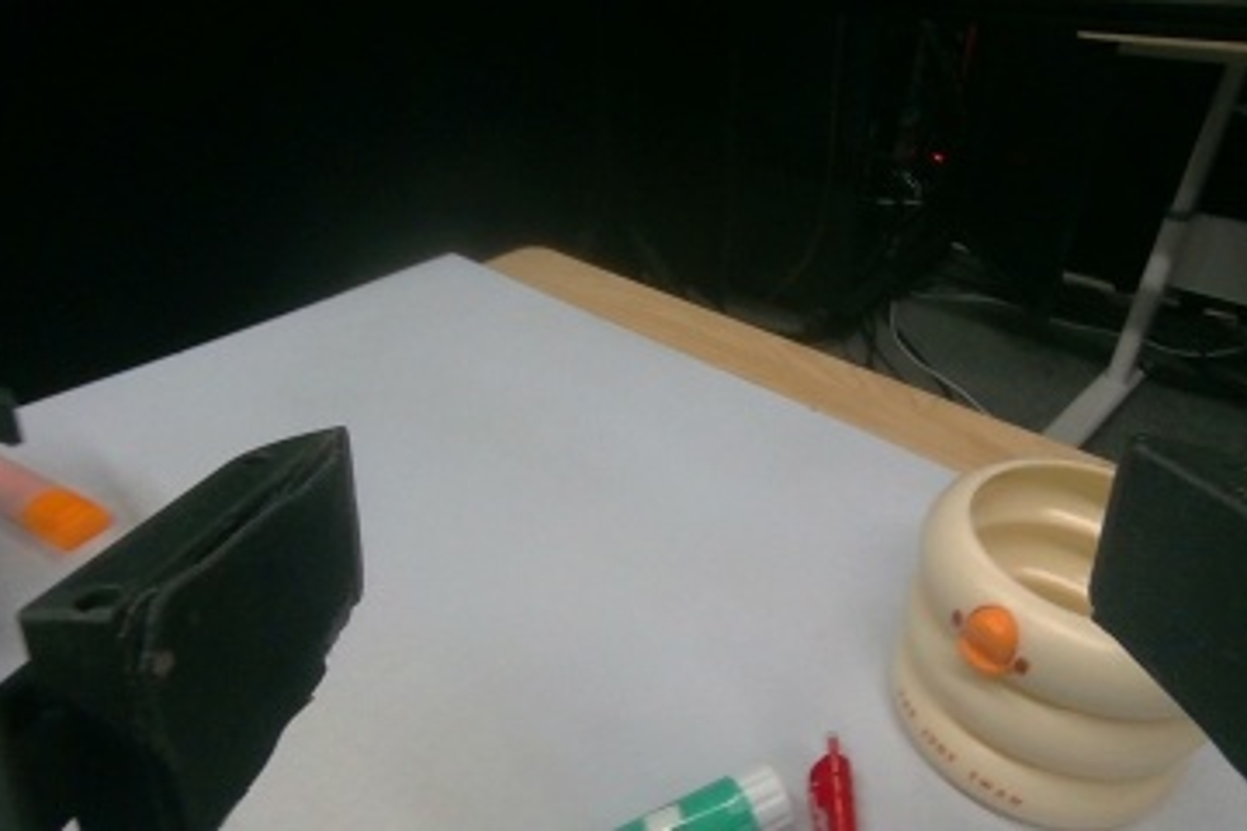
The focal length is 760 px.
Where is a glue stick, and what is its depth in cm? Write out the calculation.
Position in the image: (39, 503)
Edges: (15, 524), (40, 474)
Size in the image = sqrt((40 - 15)**2 + (524 - 474)**2) = 56 px
Physical size ~ 2.8 cm
Distance from the camera = focal length * physical size / size in the image = 760 * 2.8 / 56 = 38.0 cm
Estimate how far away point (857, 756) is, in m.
0.289
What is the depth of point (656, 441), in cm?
45.9
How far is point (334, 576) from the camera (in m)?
0.081
